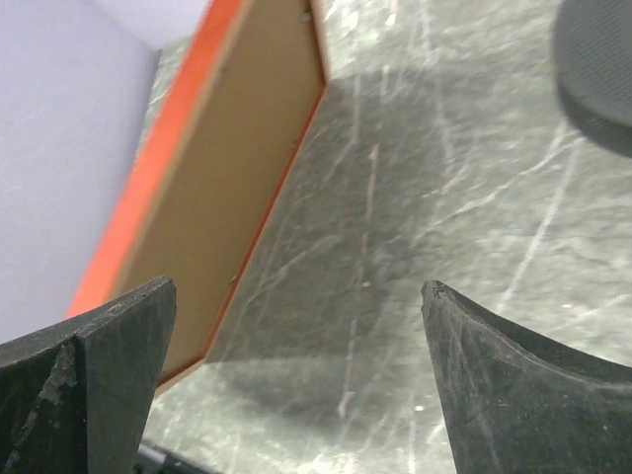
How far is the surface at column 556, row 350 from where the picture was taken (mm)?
About 87mm.

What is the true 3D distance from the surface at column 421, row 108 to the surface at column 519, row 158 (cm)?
Estimated: 13.5cm.

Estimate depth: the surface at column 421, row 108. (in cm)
Maybe 51.8cm.

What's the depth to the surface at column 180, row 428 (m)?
I'd estimate 0.590m.

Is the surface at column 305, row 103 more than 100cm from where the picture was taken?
no

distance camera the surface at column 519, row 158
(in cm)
It's about 44.3cm away.

